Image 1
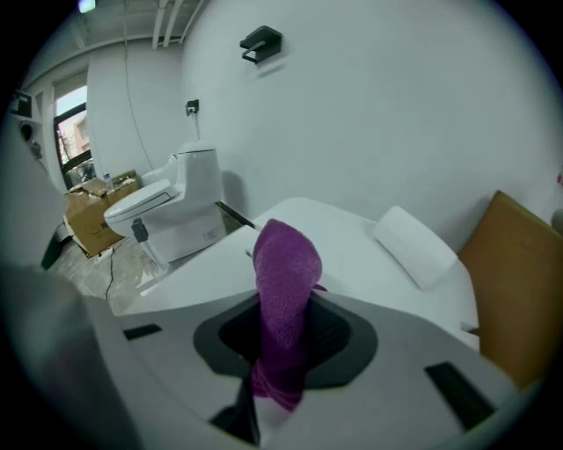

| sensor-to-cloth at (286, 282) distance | 9 centimeters |
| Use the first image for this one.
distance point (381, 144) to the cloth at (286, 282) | 39 centimeters |
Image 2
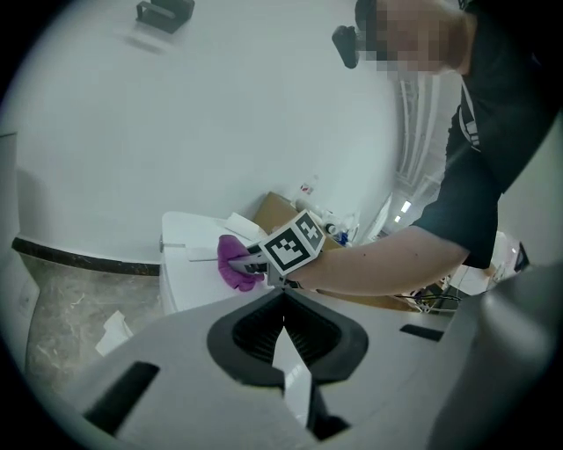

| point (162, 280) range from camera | 20 centimeters |
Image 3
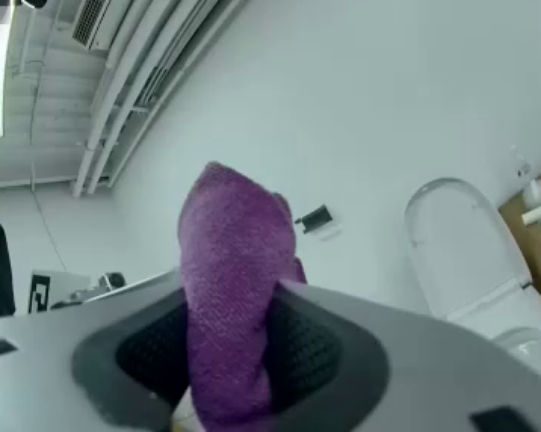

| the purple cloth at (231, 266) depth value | 9 centimeters |
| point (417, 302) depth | 113 centimeters |
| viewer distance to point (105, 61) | 121 centimeters |
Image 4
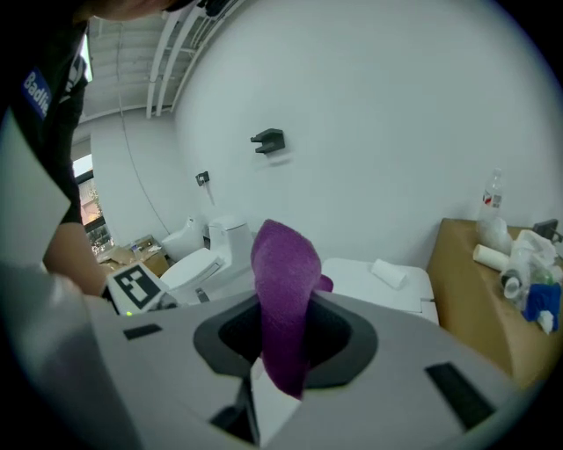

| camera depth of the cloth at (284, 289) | 8 centimeters |
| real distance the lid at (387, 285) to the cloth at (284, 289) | 44 centimeters |
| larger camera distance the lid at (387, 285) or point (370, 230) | Point (370, 230) |
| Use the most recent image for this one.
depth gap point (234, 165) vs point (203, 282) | 30 centimeters |
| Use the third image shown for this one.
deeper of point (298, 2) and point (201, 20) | Point (201, 20) |
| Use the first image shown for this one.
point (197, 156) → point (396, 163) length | 79 centimeters |
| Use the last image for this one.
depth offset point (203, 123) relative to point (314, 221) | 32 centimeters |
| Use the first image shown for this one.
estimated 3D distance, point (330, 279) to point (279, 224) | 9 centimeters |
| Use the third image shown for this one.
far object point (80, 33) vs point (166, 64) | Point (166, 64) |
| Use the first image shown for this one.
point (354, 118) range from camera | 28 centimeters |
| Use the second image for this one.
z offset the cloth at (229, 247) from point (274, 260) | 6 centimeters |
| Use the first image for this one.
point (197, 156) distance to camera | 55 centimeters |
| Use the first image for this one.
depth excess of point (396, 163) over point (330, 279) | 12 centimeters |
